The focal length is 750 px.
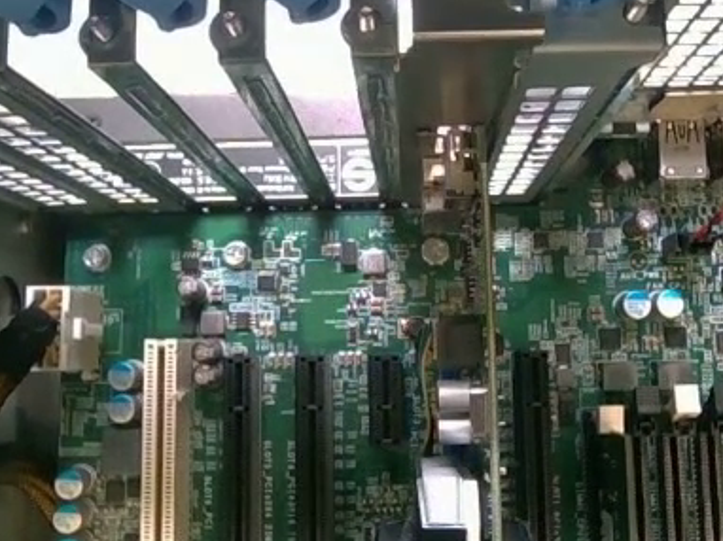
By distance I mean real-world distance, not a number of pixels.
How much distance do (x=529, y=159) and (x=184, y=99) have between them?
7.8cm

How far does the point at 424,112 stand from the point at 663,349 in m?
0.116

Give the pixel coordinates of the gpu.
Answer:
[472,405]

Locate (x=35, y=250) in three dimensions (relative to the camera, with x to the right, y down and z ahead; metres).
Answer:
(-0.096, -0.006, 0.222)

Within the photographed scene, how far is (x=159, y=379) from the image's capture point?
8.18 inches

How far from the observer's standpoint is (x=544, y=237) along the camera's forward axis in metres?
0.217

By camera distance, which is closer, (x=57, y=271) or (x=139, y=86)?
(x=139, y=86)

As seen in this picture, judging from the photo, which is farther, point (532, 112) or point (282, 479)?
point (282, 479)

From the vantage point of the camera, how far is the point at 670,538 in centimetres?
20.1

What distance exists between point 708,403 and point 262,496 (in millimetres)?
125

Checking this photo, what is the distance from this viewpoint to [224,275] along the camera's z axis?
0.223 m

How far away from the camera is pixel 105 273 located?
225 millimetres

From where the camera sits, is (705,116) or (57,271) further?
(57,271)

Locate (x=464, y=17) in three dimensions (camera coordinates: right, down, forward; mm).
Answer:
(15, -38, 110)

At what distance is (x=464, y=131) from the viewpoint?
0.150 meters

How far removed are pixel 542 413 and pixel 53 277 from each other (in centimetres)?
14.9

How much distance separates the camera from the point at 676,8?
14.1 cm

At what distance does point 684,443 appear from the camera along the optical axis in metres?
0.203

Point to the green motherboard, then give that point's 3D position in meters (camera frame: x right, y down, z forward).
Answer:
[281,275], at (-0.024, 0.001, 0.222)
